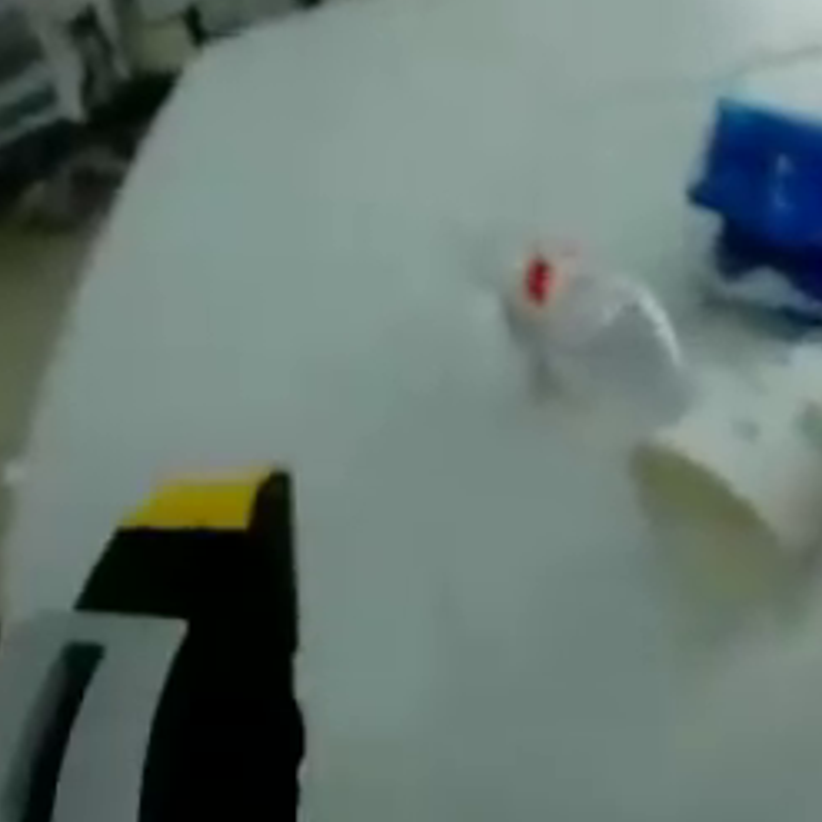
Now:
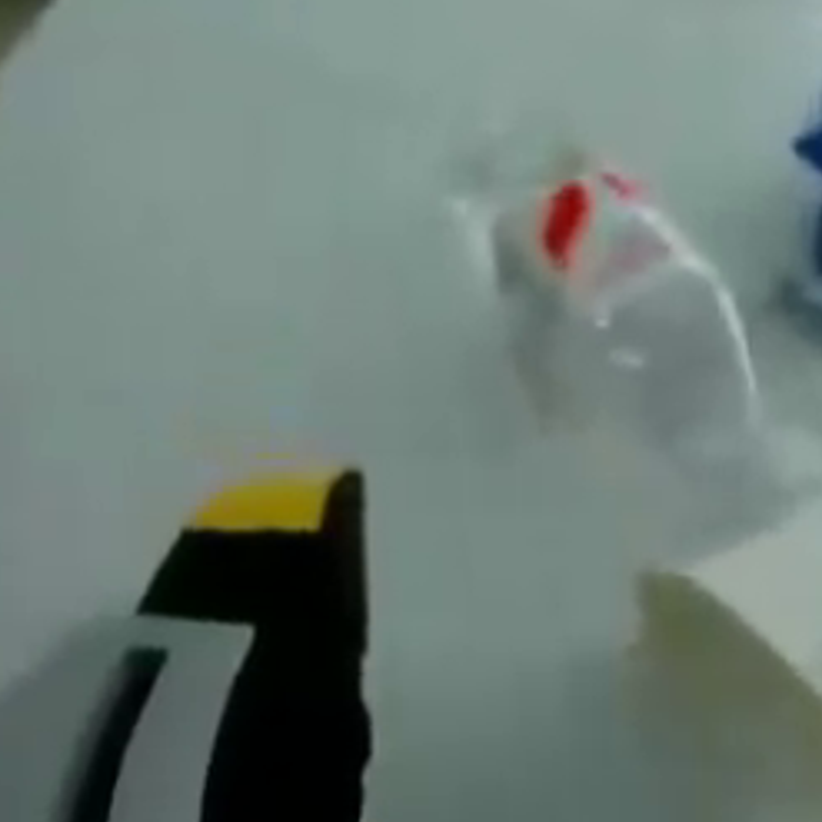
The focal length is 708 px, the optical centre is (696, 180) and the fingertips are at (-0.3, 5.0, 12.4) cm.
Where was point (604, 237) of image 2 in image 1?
[565, 280]
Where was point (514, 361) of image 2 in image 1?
[532, 383]
